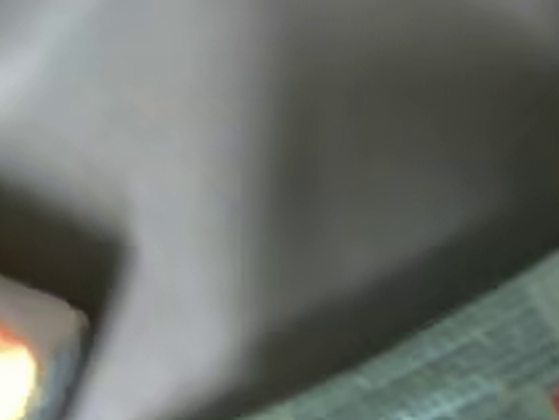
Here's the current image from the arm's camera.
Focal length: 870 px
The depth of the surface at [68, 236] is 155 mm.
The depth at the surface at [108, 295] is 154 mm.
The distance from the camera to the surface at [538, 6] comes out to 136 mm.
The surface at [86, 415] has a depth from the camera of 154 mm.
The distance between the lens and the surface at [448, 73] is 142 mm.
The surface at [263, 399] lies at roughly 148 mm from the camera.
The distance between the lens and the surface at [204, 105] is 151 mm.
